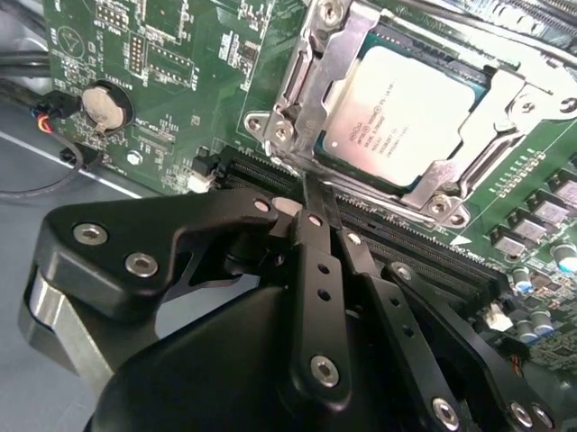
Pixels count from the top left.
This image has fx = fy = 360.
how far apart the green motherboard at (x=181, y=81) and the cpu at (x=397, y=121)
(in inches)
3.5
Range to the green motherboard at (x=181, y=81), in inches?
5.8
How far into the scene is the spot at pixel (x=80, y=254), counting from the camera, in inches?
2.6
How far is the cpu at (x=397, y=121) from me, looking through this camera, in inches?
4.9
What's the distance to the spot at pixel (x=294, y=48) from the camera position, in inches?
4.9
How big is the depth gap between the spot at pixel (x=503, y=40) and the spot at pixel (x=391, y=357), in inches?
1.2
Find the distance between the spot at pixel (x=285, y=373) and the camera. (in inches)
2.4
